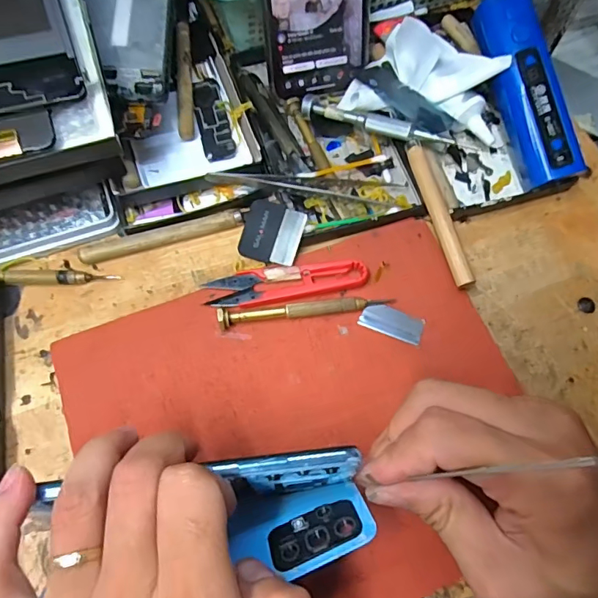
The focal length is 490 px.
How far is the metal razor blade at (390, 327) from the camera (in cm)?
30.0
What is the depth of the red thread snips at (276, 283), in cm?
30.3
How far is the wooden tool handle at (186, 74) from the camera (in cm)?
34.5
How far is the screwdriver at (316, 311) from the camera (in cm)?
29.6
